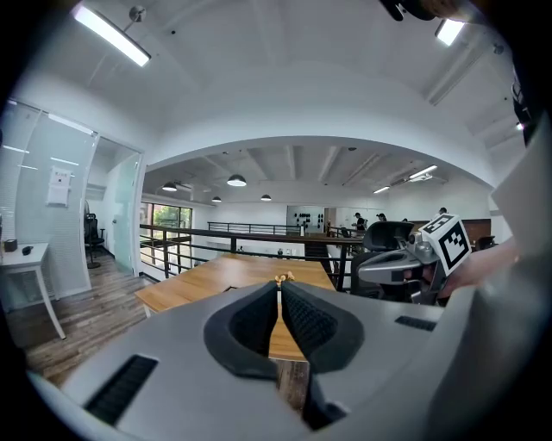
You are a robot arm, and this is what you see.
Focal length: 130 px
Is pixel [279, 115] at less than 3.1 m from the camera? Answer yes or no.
Yes.
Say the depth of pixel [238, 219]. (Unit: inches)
240.5 in.
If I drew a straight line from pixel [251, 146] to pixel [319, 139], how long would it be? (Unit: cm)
87.6 cm.
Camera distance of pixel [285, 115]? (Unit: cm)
137.7 cm.
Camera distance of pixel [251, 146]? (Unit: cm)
159.0 cm.
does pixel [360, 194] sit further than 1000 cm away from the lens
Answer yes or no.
No.
